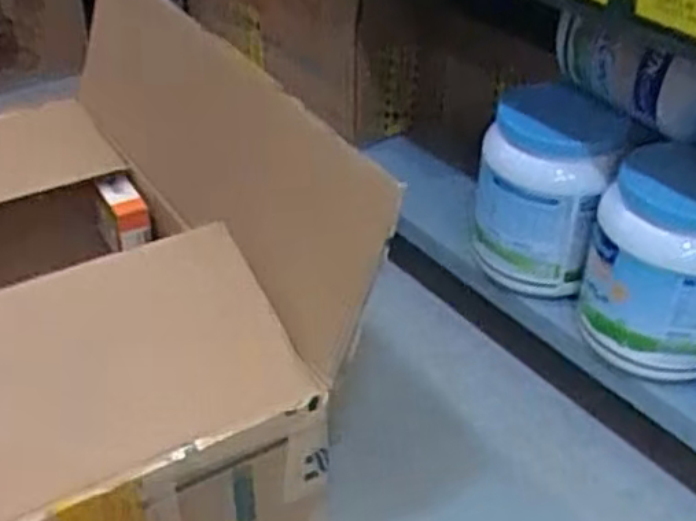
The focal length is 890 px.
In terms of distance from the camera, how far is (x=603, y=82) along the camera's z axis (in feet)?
2.665

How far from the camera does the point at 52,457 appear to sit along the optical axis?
63.9 cm

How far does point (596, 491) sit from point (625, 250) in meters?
0.250

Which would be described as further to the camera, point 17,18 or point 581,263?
point 17,18

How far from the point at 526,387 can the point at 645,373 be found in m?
0.179

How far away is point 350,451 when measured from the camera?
0.860m

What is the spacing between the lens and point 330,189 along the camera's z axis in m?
0.934

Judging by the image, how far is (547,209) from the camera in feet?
2.751

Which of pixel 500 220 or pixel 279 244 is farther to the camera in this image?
pixel 279 244

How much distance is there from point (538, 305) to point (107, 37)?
52.7 cm

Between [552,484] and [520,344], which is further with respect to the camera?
[520,344]

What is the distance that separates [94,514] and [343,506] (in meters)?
0.293

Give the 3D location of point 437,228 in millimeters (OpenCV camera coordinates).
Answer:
(104, -38, 1041)

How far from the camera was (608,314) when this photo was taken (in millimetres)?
795

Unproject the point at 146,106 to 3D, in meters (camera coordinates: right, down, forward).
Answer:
(-0.227, -0.174, 1.014)

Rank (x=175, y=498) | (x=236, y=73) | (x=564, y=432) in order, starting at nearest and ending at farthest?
(x=175, y=498), (x=236, y=73), (x=564, y=432)

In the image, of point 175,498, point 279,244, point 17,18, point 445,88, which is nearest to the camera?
point 175,498

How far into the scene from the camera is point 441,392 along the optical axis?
36.70 inches

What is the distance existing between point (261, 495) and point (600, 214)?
38.5 cm

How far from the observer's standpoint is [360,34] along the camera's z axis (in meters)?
1.094

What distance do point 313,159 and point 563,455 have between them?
385 mm

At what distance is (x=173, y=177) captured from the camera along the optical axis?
1.111m

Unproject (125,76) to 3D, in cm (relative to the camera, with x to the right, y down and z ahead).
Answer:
(-24.4, -20.3, 98.9)
